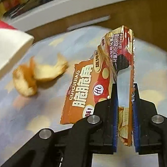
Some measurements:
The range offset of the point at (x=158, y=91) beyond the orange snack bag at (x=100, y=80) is 2.8 in.
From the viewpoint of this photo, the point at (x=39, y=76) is 12.7 in away.
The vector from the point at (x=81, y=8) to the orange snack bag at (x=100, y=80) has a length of 14.3 in.
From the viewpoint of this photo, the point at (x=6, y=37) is 7.6 in away.
